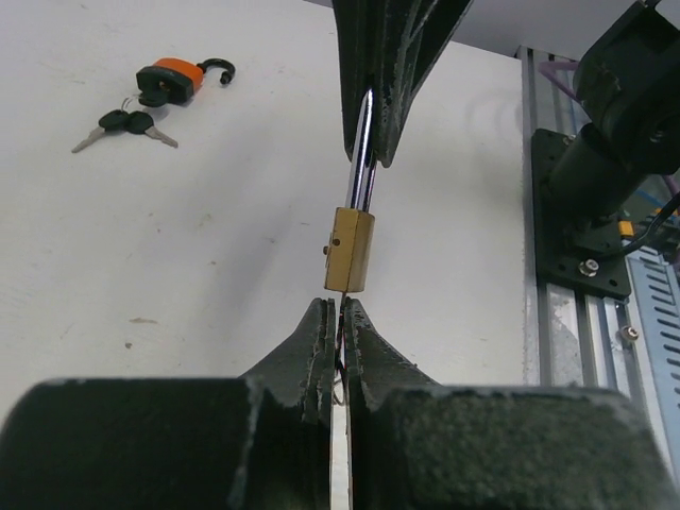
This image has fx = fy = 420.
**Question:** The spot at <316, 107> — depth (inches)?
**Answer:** 15.9

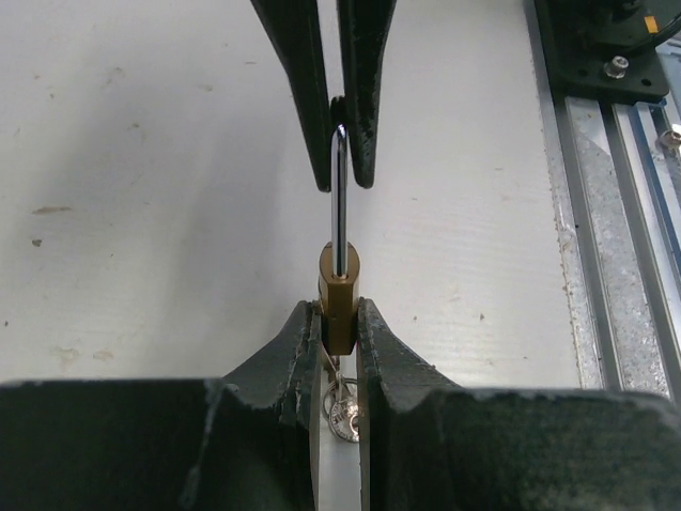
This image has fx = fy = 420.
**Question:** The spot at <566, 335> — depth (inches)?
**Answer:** 7.0

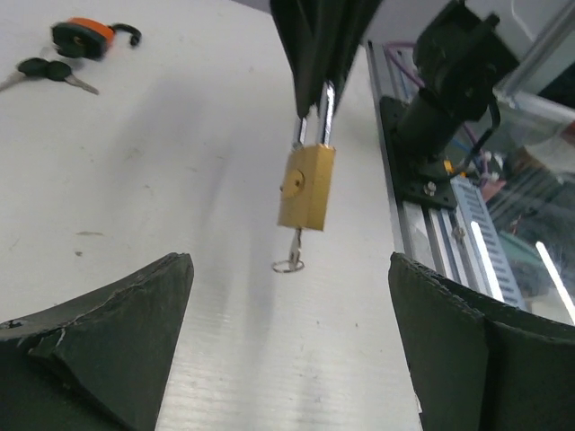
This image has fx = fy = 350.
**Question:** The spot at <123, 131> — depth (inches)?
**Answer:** 11.9

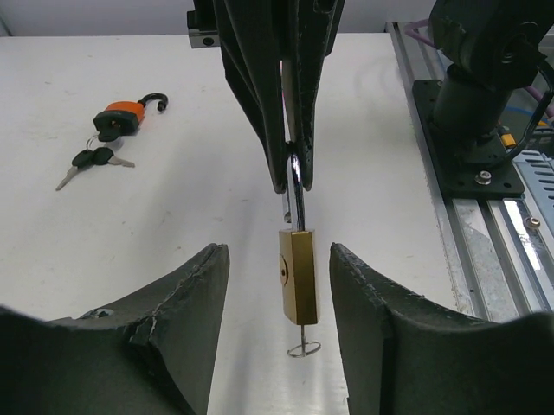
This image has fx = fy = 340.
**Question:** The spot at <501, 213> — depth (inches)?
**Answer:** 11.5

